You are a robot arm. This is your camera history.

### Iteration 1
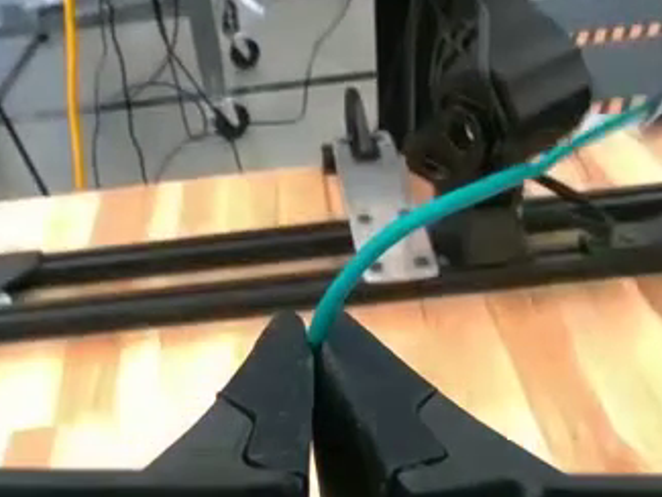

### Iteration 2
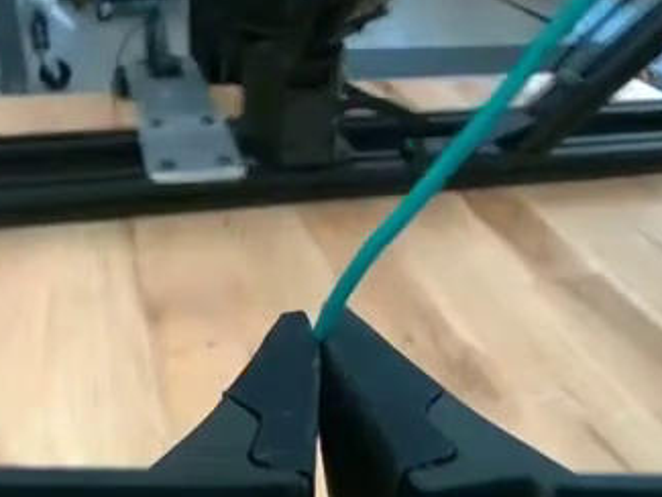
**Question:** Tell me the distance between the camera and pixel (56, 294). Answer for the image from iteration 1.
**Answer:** 467 mm.

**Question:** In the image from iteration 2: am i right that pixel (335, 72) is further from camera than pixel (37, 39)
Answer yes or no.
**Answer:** No.

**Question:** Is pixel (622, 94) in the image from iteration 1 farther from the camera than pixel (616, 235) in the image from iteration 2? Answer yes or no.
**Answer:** Yes.

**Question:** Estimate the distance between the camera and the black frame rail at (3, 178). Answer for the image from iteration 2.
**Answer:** 348 mm.

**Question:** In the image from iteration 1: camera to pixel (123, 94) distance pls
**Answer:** 2438 mm.

